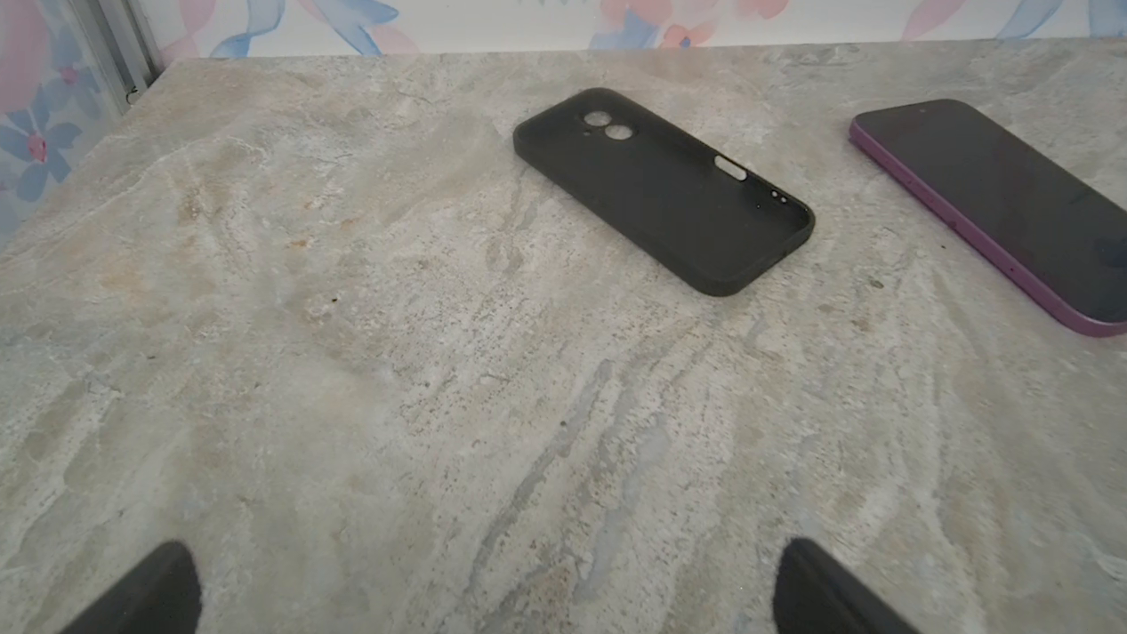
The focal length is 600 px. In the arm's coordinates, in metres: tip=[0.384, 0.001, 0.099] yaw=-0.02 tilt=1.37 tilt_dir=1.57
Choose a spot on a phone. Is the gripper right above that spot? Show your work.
Phone: pixel (1097, 268)
Where the gripper would land: below the image
Error right in the image ≈ 0.252 m
Error up in the image ≈ 0.141 m
Image right, in the arm's axes = (cos(yaw), sin(yaw)) = (cos(-0.02), sin(-0.02)) = (1.000, -0.020)
Image up, in the arm's axes = (-sin(yaw), cos(yaw)) = (0.020, 1.000)
Move = error right × image right + error up × image up = 0.252 × (1.000, -0.020) + 0.141 × (0.020, 1.000) = (0.255, 0.136) m
New position = tip + move = (0.384, 0.001) + (0.255, 0.136) = (0.639, 0.137) m
Distance to move = √(0.255² + 0.136²) = 0.289 m
Lined up (within 0.02 m)? 0.289 ≥ 0.02, so no
